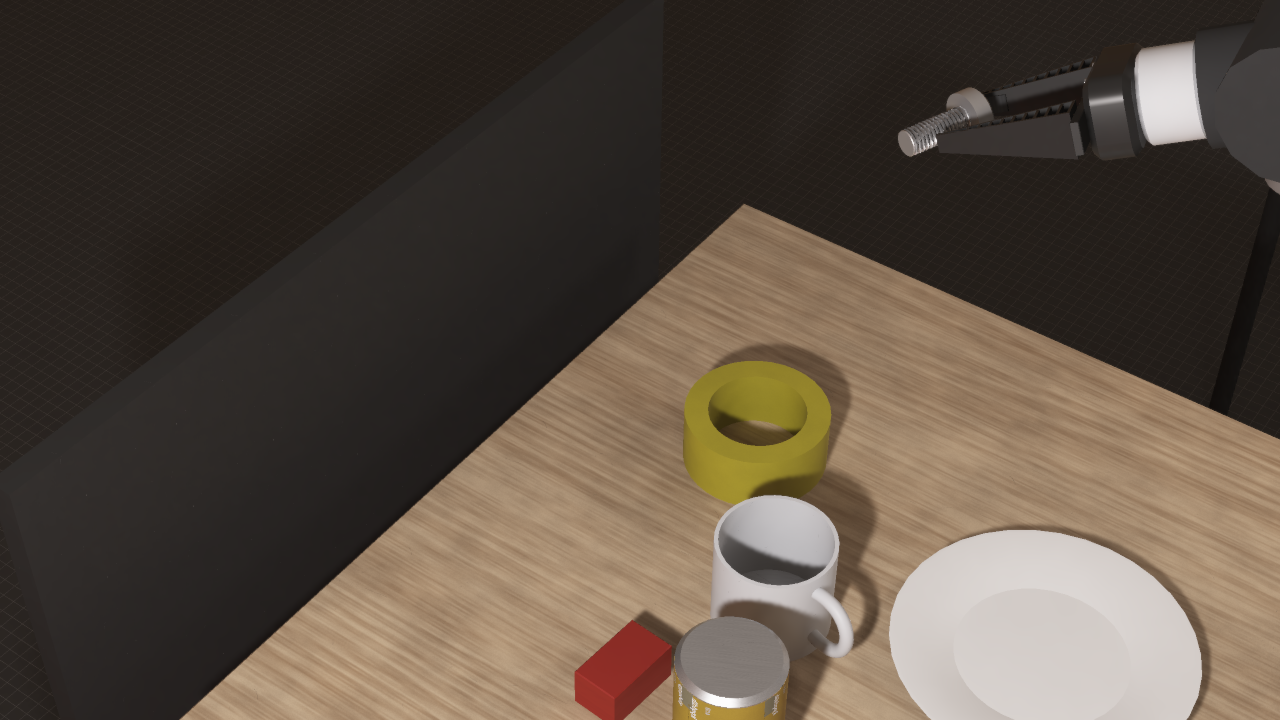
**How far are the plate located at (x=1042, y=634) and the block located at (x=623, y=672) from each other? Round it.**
0.3 m

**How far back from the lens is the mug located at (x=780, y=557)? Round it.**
1.5 m

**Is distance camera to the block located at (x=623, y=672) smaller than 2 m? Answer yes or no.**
yes

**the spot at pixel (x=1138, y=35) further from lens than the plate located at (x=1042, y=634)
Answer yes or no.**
yes

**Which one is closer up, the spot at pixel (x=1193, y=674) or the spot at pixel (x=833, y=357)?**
the spot at pixel (x=1193, y=674)

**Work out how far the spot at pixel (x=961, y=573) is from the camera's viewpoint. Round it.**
1.5 m

